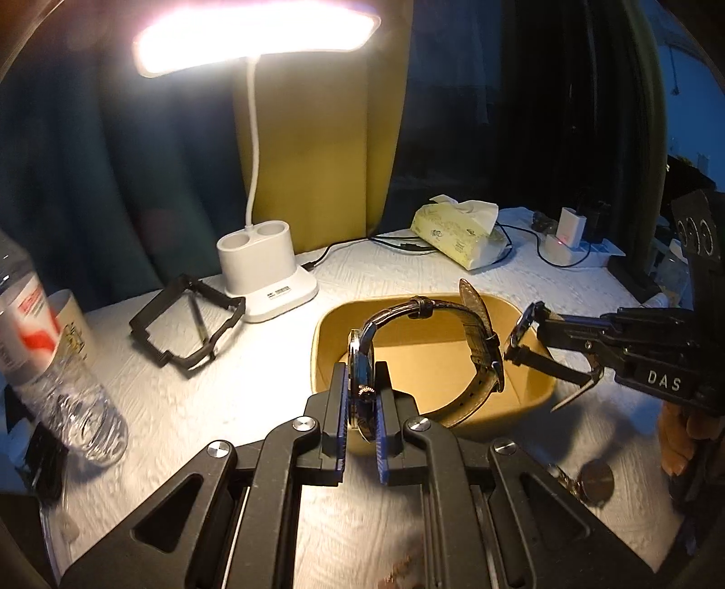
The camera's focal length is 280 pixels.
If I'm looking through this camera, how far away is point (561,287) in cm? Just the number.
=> 31.6
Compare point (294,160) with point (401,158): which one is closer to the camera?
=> point (294,160)
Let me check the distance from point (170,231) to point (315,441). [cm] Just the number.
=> 35.0
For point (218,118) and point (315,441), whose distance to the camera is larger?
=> point (218,118)
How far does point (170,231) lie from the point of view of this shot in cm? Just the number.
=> 29.9
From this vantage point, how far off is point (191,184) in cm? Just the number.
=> 28.3
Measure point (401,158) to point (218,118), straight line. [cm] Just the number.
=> 32.2
